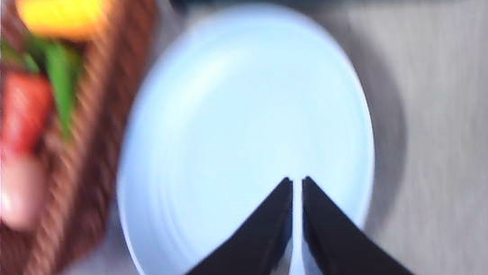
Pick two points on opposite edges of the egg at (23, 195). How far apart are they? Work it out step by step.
True size ~ 6.6 cm
Opposite edges: (23, 156), (23, 230)
Apparent size = 230 - 156 = 74 px
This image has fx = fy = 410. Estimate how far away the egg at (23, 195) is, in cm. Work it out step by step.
Depth = focal length * true size / apparent size = 410 * 6.6 / 74 = 36.6 cm
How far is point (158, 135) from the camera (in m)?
0.321
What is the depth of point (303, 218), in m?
0.099
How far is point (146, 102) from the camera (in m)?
0.320
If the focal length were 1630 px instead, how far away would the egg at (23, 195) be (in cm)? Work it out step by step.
Depth = focal length * true size / apparent size = 1630 * 6.6 / 74 = 145.4 cm
